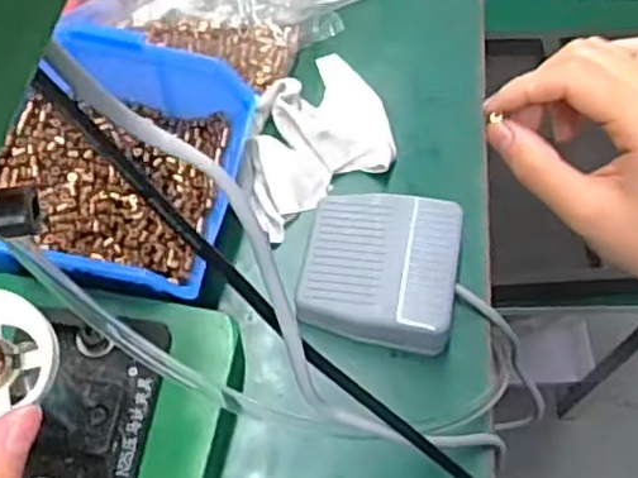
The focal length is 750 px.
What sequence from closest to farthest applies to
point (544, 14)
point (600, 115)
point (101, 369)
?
point (600, 115), point (101, 369), point (544, 14)

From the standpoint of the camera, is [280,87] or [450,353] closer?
[450,353]

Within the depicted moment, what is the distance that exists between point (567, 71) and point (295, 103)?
19.5 centimetres

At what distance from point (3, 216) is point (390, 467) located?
0.24m

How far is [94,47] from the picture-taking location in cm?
40.3

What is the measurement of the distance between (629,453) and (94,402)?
0.92 m

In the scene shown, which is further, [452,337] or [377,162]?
[377,162]

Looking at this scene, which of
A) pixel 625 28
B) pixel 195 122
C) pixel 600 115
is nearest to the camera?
pixel 600 115

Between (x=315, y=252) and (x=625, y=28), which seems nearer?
(x=315, y=252)

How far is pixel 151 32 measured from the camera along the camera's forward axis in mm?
483

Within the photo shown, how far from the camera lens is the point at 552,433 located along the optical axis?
1.12m

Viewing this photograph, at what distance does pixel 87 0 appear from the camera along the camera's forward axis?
1.308ft

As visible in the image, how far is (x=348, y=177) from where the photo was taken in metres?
0.45

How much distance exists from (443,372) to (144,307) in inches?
6.14

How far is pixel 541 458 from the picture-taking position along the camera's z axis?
1.14 m

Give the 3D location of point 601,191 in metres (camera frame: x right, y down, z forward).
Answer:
(0.111, -0.019, 0.289)

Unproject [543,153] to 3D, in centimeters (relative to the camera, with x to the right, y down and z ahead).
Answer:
(9.0, -3.4, 29.6)

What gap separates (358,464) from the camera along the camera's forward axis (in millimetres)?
358

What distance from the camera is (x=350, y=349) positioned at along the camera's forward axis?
396 millimetres

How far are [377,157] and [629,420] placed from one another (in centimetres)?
75.6

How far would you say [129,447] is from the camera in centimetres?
31.4

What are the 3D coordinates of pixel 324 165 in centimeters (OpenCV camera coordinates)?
(0.3, -4.3, 43.8)

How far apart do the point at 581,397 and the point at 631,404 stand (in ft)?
0.25
